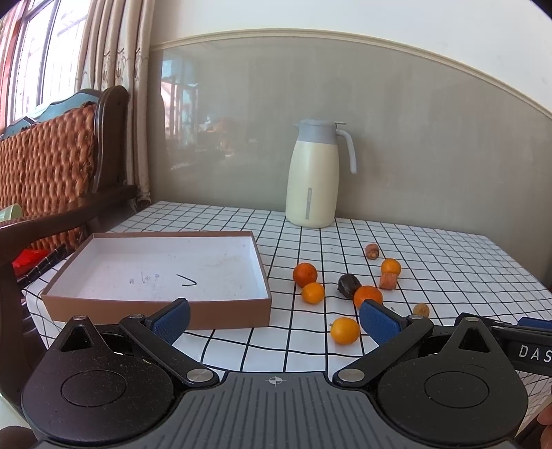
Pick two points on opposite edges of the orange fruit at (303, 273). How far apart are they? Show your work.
True size ≈ 4.0 cm
Endpoints: (292, 279), (315, 268)
Size in the image = sqrt((315 - 292)^2 + (279 - 268)^2) = 25 px
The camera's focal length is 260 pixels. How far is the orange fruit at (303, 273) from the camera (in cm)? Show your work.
Distance = focal length * true size / size in the image = 260 * 4.0 / 25 = 41.6 cm
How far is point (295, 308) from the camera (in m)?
0.362
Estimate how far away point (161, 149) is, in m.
0.768
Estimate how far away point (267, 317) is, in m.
0.316
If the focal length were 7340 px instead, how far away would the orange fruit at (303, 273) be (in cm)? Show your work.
Distance = focal length * true size / size in the image = 7340 * 4.0 / 25 = 1174.4 cm
